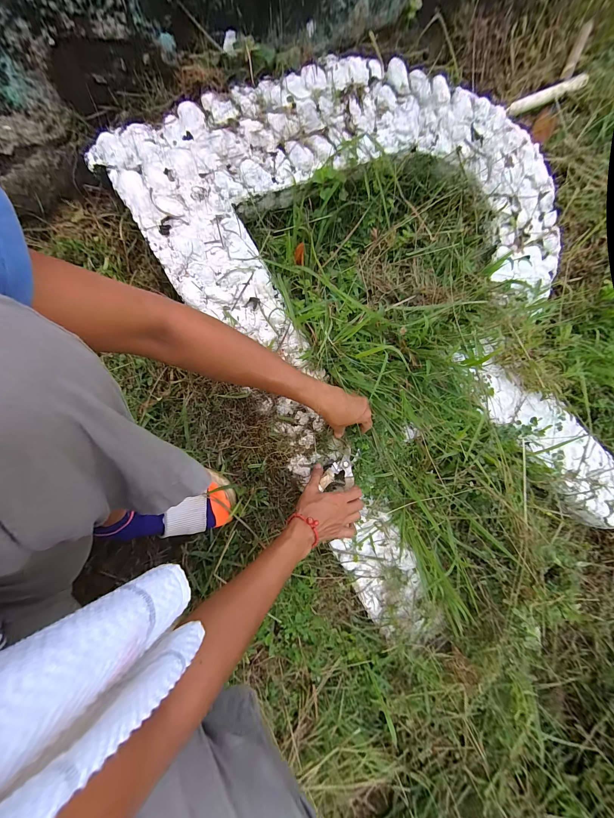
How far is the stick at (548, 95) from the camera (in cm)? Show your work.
Edges: (506, 113), (589, 78)
Real size ≈ 19.5 cm
Size in the image = sqrt((589 - 506)^2 + (113 - 78)^2) = 90 px
Focal length ≈ 290 px
Distance from the camera = focal length * real size / size in the image = 290 * 19.5 / 90 = 62.8 cm
